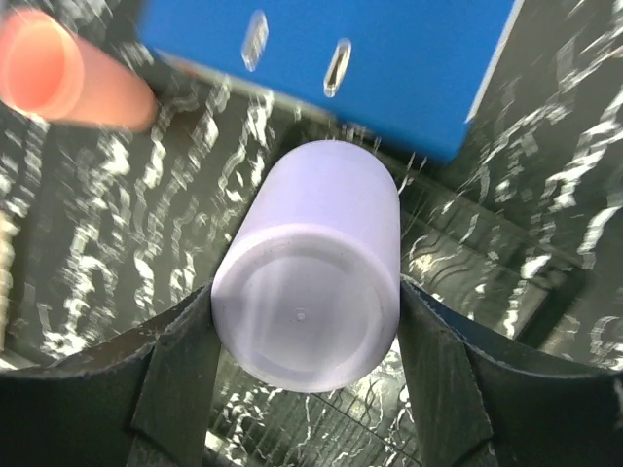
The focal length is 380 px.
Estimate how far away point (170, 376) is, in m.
0.087
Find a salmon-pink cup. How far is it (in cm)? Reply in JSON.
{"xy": [56, 78], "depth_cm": 38.7}
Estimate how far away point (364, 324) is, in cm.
11.9
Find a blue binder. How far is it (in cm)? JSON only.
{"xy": [412, 62], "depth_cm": 31.4}
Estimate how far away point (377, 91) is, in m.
0.320
